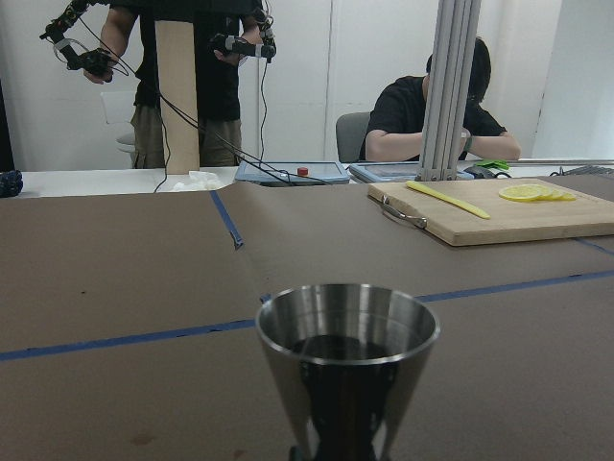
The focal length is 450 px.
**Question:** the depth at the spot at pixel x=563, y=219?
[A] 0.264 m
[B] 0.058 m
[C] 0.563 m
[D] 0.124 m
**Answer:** [C]

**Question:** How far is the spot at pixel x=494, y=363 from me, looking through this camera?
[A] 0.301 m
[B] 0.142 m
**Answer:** [A]

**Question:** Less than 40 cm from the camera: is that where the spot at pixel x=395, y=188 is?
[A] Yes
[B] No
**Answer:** [B]

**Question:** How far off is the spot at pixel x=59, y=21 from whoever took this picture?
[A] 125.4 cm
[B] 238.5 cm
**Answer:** [A]

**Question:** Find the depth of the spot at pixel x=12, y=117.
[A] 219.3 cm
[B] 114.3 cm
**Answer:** [A]

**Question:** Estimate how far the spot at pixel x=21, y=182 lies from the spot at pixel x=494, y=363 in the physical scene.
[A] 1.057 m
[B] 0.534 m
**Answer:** [A]

